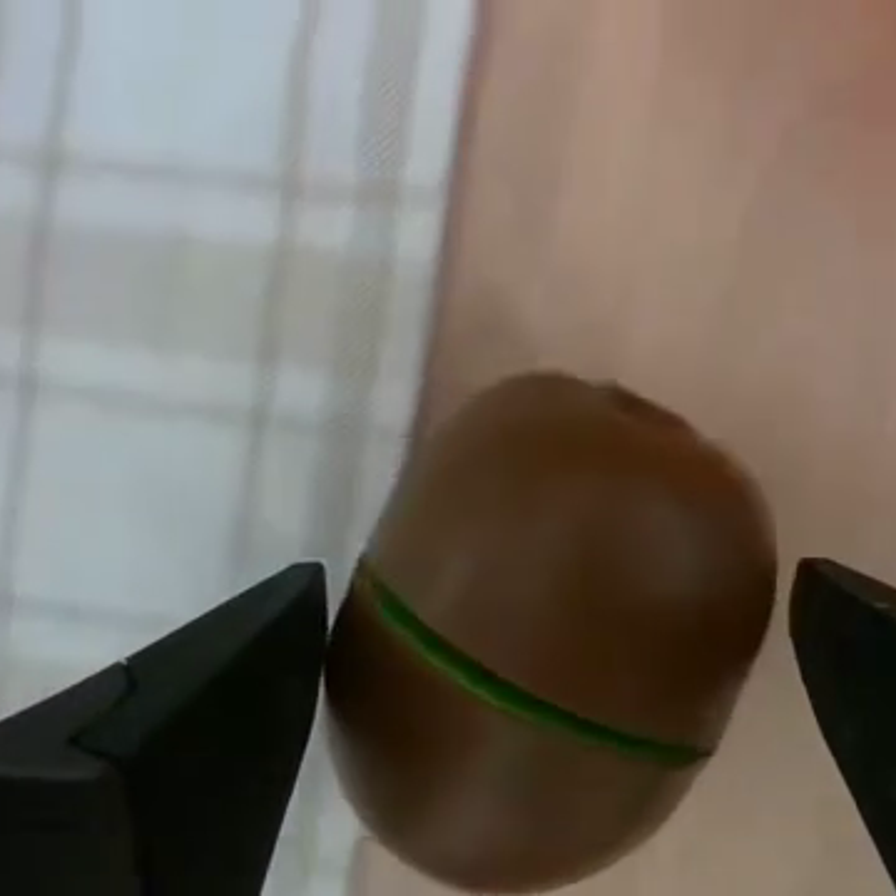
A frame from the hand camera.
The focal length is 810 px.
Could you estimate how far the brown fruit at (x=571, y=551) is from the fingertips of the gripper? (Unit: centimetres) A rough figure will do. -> 3 cm
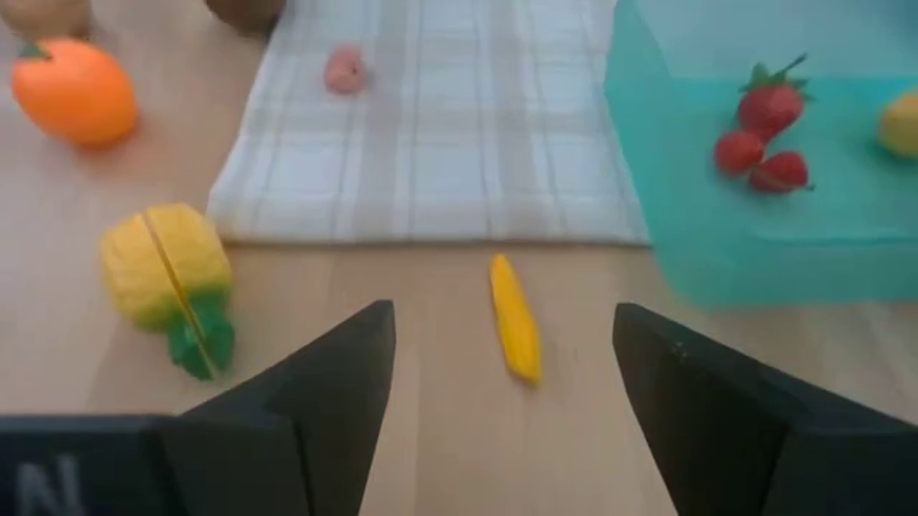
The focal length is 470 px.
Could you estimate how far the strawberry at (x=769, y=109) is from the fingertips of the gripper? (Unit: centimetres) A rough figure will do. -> 25 cm
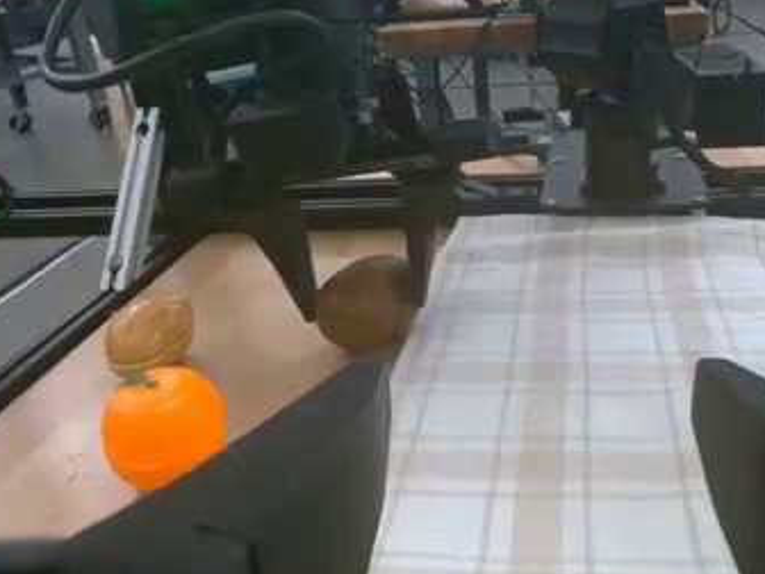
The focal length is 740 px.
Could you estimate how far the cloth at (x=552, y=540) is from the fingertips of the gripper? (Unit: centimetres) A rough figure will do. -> 20 cm
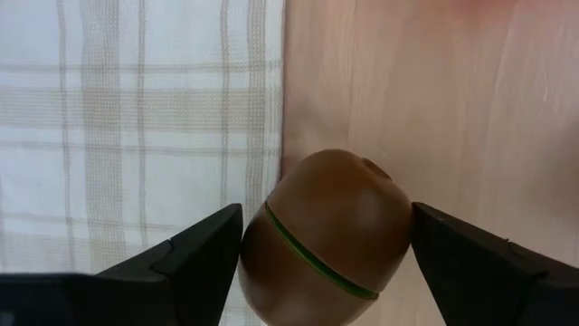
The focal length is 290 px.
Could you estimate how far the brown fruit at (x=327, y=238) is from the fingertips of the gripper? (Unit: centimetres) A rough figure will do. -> 3 cm
